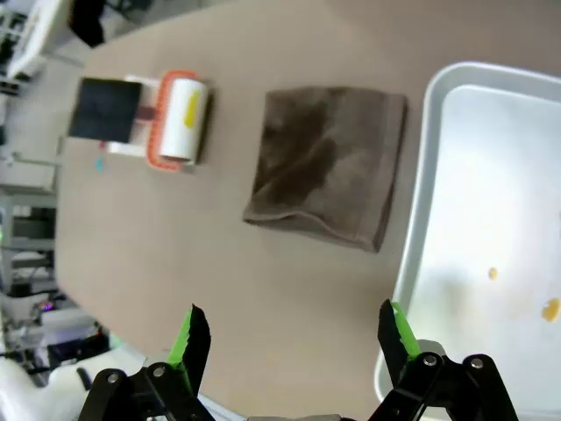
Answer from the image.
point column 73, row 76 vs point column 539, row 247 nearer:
point column 539, row 247
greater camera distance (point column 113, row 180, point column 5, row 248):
point column 5, row 248
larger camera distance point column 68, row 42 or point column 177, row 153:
point column 68, row 42
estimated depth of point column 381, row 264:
313 millimeters
